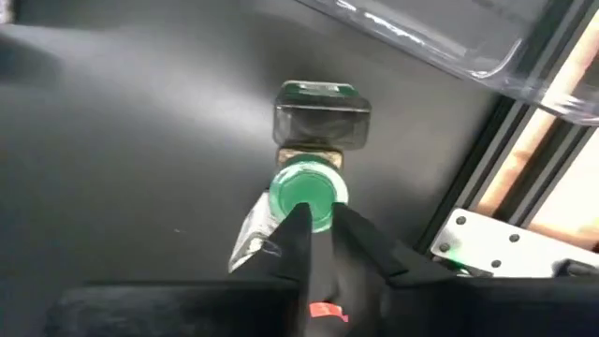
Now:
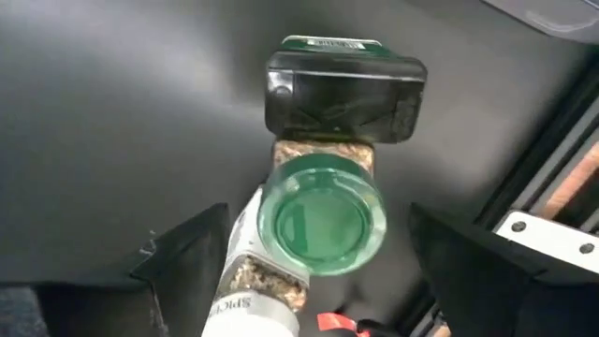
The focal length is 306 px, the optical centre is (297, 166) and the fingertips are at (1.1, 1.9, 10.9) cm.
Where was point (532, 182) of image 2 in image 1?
[466, 186]
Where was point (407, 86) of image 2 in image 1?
[359, 114]
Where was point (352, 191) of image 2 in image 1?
[327, 174]
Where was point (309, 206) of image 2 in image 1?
[302, 184]
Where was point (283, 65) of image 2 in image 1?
[284, 102]
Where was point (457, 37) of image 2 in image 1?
[403, 82]
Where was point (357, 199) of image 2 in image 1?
[330, 180]
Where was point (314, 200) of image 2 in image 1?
[304, 181]
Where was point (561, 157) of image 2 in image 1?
[485, 165]
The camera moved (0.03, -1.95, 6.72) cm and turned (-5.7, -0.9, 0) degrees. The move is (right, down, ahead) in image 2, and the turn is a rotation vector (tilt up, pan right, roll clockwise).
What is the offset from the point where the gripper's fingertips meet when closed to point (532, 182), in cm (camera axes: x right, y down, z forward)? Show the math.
Same point in image 1: (466, 186)
Lens distortion: small
Without the rotation = (466, 186) rotated by (5.7, 0.9, 0) degrees = (472, 156)
Disparity in x = 472 - 532 = -60 px
Pixels from centre = 472 - 297 = 175 px
Depth = (focal length * move right - pixels from centre * move ahead) / disparity = (306 * 0.03 - 175 * 6.72) / (-60) = (9.18 - 1176) / (-60) = -1166.82 / (-60) = 19.4 cm
Right of the camera ~ 15.1 cm
Down from the camera ~ 1.0 cm
Offset = (right, down, depth) - fingertips = (15.1, 1.0, 19.4) - (1.1, 1.9, 10.9) = (14.0, -0.9, 8.5) cm
Is that point where the fingertips would close? no
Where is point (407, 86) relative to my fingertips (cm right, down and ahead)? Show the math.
Same point in image 1: (359, 114)
Lens distortion: small
Without the rotation = (359, 114) rotated by (5.7, 0.9, 0) degrees = (365, 82)
Disparity in x = 365 - 407 = -42 px
Pixels from centre = 365 - 297 = 68 px
Depth = (focal length * move right - pixels from centre * move ahead) / disparity = (306 * 0.03 - 68 * 6.72) / (-42) = (9.18 - 456.96) / (-42) = -447.78 / (-42) = 10.7 cm
Right of the camera = (x - centre x) * depth / focal length = (407 - 297) * 10.7 / 306 = 3.8 cm
Down from the camera = (y - centre y) * depth / focal length = (86 - 166) * 10.7 / 306 = -2.8 cm
Offset = (right, down, depth) - fingertips = (3.8, -2.8, 10.7) - (1.1, 1.9, 10.9) = (2.7, -4.7, -0.2) cm
Is that point where the fingertips would close? no
